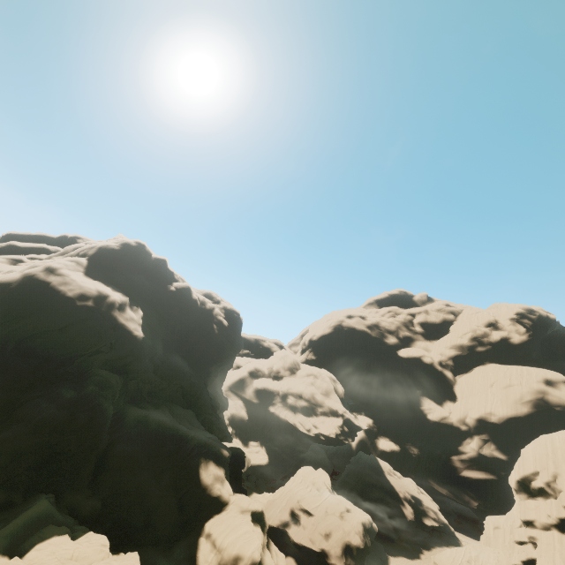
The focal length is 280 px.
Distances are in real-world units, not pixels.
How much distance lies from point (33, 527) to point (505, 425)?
9709 cm

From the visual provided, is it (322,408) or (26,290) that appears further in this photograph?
(322,408)

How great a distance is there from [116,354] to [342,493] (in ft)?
186

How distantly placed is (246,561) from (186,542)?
6441mm

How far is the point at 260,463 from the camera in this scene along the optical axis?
60.4 meters

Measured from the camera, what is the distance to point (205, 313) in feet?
179

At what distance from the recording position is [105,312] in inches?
1277

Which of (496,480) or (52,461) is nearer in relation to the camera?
(52,461)

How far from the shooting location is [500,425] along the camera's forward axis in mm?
75562

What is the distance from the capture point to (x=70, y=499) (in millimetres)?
23469

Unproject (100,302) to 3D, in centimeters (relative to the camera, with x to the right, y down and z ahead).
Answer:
(-2117, 231, 3281)

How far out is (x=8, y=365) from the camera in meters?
26.4

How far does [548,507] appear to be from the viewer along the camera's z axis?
124 ft

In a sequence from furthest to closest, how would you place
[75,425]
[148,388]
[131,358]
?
[148,388], [131,358], [75,425]

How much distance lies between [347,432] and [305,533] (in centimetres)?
2515

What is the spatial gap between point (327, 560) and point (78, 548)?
107 feet

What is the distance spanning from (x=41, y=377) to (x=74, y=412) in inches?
200

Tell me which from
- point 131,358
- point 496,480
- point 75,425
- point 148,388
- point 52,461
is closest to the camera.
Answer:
point 52,461

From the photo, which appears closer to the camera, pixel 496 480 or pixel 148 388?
pixel 148 388

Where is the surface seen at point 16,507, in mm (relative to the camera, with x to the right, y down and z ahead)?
(-19094, 16118, 20266)

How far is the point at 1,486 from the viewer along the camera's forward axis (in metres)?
20.8

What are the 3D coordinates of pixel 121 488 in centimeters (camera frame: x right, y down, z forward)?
(-1518, 1942, 2661)

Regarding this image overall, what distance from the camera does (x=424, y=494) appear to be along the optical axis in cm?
6278
